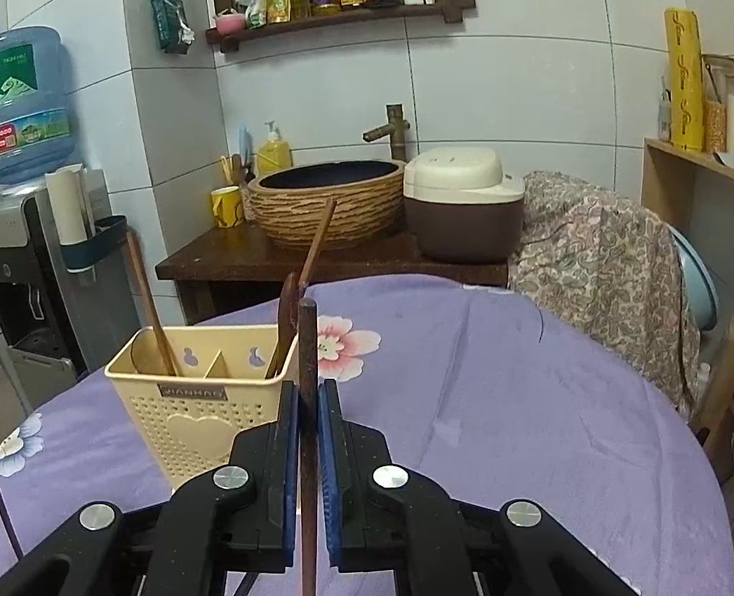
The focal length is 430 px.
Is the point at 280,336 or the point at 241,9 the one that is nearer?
the point at 280,336

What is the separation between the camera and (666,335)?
29.87 inches

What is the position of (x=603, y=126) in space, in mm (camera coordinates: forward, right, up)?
(1026, 690, 470)

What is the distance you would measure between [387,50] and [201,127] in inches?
22.50

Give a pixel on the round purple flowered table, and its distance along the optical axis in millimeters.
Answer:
(517,414), 422 millimeters

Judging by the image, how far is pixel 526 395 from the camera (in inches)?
17.55

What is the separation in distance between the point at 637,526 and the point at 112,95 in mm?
1209

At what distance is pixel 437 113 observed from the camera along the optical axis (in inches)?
43.71

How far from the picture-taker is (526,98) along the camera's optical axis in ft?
3.419

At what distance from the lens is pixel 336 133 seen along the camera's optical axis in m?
1.182

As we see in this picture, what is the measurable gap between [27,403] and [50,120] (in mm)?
837

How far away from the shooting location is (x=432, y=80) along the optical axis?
106.7cm

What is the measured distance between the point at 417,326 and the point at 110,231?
73.3 cm

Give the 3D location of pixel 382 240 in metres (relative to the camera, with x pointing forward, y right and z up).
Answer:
(0.936, 0.035, 0.124)

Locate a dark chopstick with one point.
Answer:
[308, 575]

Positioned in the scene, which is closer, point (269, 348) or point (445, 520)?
point (445, 520)

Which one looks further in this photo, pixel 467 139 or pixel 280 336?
pixel 467 139

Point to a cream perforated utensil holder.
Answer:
(194, 414)

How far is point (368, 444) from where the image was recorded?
97mm

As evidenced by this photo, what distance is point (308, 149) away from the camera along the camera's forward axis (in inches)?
47.89
